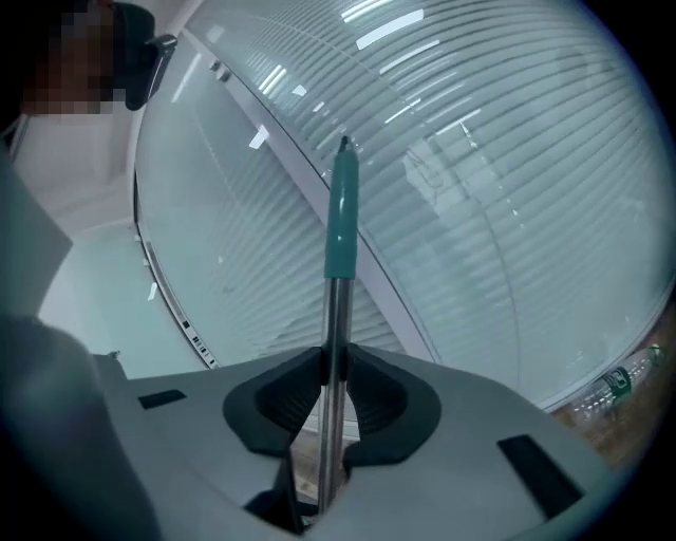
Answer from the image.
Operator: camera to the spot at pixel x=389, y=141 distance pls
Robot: 16.1 cm
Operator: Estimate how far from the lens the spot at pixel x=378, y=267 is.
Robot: 21.3 cm
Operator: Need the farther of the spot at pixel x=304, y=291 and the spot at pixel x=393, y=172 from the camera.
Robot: the spot at pixel x=304, y=291
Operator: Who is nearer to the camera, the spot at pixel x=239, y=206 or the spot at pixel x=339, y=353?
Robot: the spot at pixel x=339, y=353
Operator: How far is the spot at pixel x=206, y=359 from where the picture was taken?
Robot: 130.6 cm
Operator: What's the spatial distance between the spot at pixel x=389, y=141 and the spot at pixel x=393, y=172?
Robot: 4.1 cm
